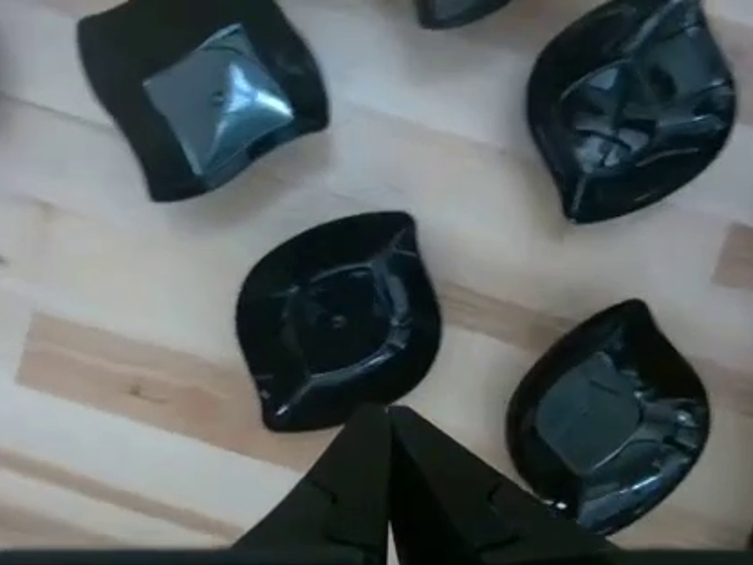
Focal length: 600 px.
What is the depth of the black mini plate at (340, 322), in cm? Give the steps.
Physical size ≈ 9.2 cm
Edges: (242, 350), (434, 293)
Size in the image = √((434 - 242)² + (350 - 293)²) = 200 px
Depth = focal length × physical size / size in the image = 600 × 9.2 / 200 = 27.6 cm
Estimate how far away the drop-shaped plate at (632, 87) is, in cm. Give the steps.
Physical size ≈ 8.6 cm
Edges: (537, 142), (726, 63)
Size in the image = √((726 - 537)² + (142 - 63)²) = 205 px
Depth = focal length × physical size / size in the image = 600 × 8.6 / 205 = 25.2 cm
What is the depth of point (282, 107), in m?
0.252
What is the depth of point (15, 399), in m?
0.298
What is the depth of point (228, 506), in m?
0.301
